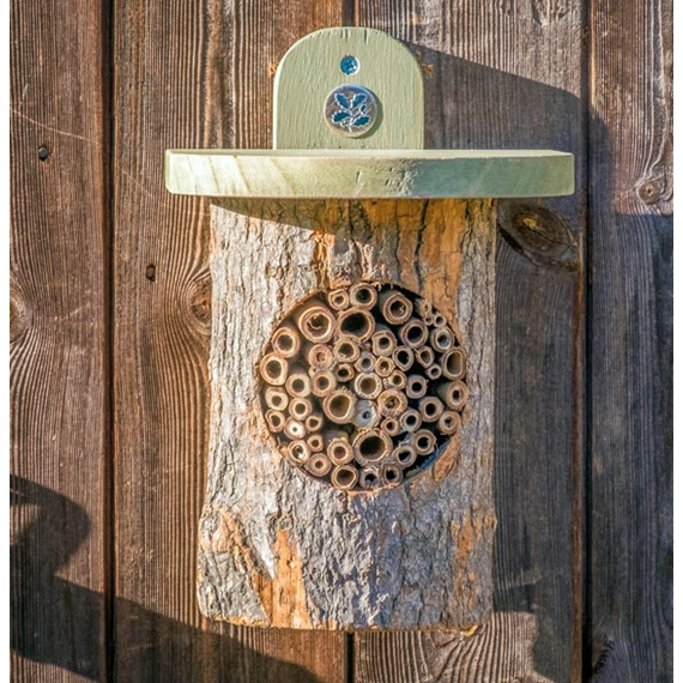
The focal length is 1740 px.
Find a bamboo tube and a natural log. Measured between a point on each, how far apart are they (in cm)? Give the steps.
Bamboo tube: pixel (315, 321), depth ≈ 73.1 cm
Natural log: pixel (307, 517), depth ≈ 73.4 cm
Offset across the image ≈ 8.2 cm
Depth offset = 73.4 − 73.1 = 0.3 cm
Straight-line distance = √(offset across the image² + depth offset²) = √(8.2² + 0.3²) = 8.2 cm
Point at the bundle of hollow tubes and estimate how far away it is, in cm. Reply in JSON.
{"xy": [362, 385], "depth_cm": 72.8}
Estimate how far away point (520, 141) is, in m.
0.834
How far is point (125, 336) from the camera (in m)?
0.849
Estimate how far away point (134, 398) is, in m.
0.850
